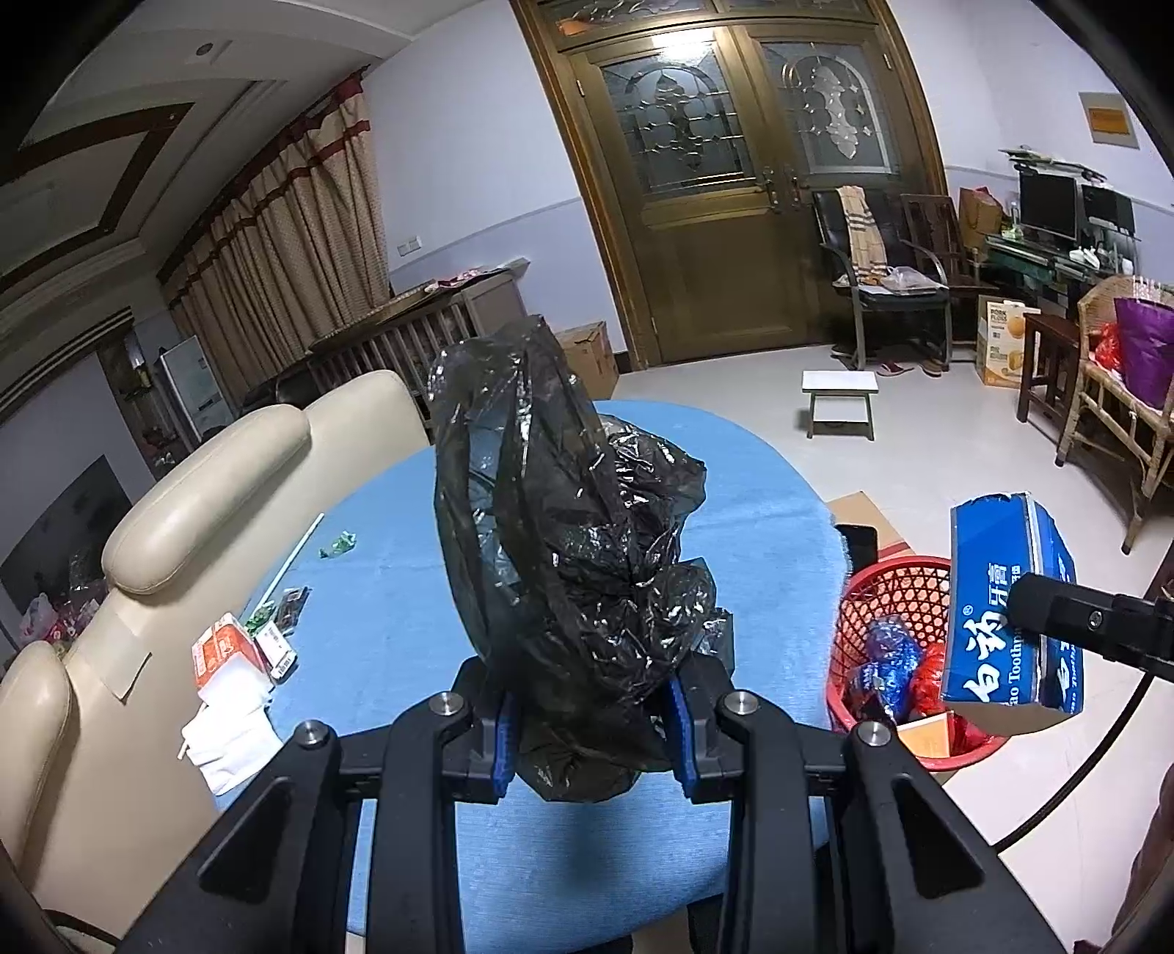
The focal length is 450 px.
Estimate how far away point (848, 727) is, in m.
0.272
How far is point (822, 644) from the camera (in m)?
0.301
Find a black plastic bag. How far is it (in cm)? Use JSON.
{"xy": [564, 508], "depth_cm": 8.1}
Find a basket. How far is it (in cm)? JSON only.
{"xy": [910, 588], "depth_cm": 38.7}
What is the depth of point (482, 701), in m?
0.081
